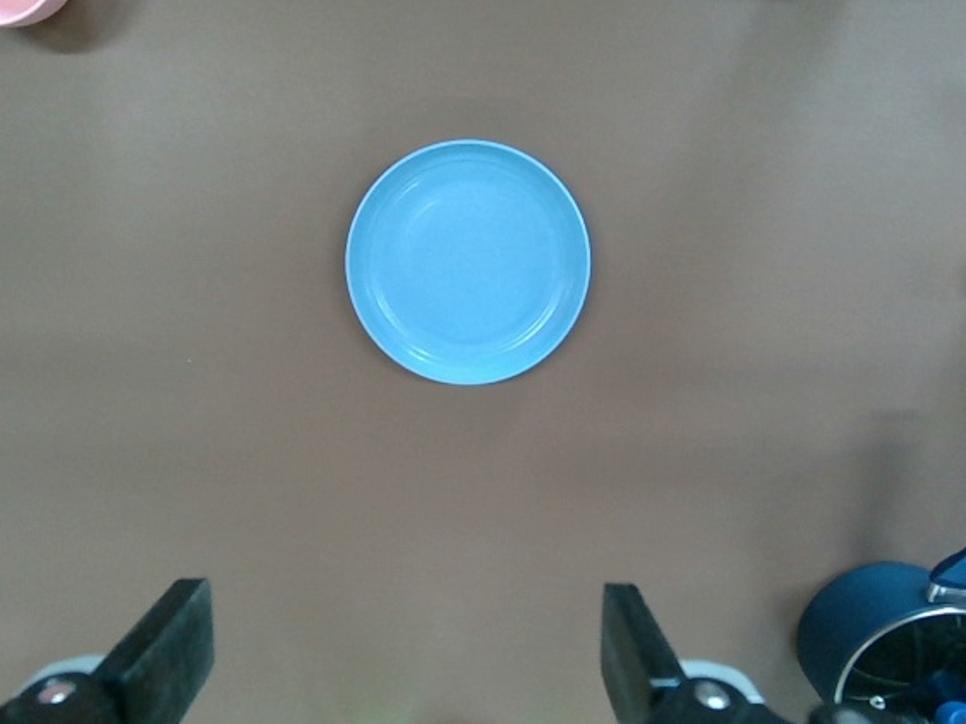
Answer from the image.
- Depth reading at the light blue plate? I need it in mm. No need to be exact. Spell it out.
- Five hundred sixty millimetres
- What's the camera depth reading for the lidded blue pan? I need it in mm. No need to be exact. Spell it out.
- Five hundred fifty-five millimetres
- Does the light blue plate surpass 400 millimetres in width? True or false?
- False
